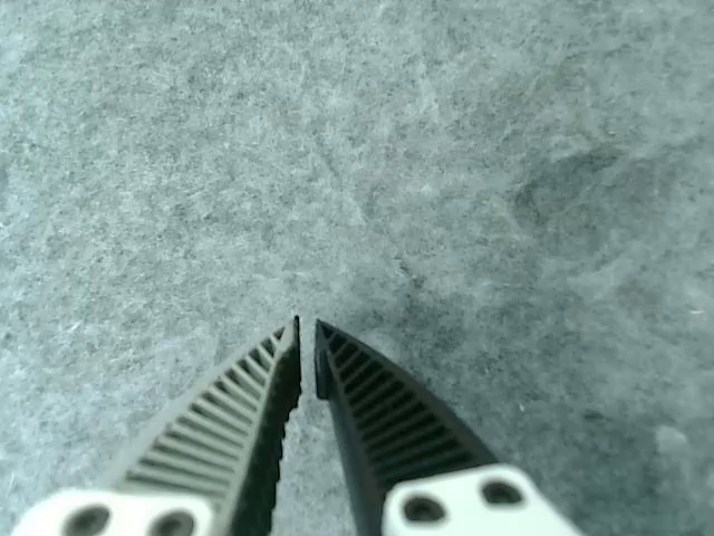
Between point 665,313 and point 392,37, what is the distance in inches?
4.49

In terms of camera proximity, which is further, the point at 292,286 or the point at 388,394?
the point at 292,286

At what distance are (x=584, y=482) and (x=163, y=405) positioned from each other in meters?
0.12

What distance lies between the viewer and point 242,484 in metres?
0.08

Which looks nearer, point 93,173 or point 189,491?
point 189,491

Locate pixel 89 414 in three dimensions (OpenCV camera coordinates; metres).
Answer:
(-0.077, 0.041, 0.146)

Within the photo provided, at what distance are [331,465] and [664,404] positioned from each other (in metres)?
0.09

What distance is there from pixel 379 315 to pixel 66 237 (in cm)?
10.1

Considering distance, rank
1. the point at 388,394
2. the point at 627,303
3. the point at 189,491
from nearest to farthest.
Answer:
the point at 189,491
the point at 388,394
the point at 627,303

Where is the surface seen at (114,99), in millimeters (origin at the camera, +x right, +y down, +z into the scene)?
(-79, -57, 165)

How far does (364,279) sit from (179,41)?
0.10 m

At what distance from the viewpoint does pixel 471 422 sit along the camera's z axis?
0.14 meters

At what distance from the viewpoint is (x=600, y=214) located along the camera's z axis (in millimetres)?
143

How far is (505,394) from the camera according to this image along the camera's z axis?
13.6cm

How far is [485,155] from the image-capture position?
5.88 inches

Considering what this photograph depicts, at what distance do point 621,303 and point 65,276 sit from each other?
16.3cm

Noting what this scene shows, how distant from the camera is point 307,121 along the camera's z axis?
15.7 centimetres

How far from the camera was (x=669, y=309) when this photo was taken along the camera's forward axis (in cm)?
13.6

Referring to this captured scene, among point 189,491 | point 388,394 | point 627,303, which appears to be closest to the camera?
point 189,491

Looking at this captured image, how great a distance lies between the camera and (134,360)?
0.15m

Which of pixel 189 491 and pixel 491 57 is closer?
pixel 189 491

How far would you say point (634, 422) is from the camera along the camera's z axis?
13.2 centimetres

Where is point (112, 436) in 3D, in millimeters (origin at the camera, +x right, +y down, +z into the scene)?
(-69, 46, 144)
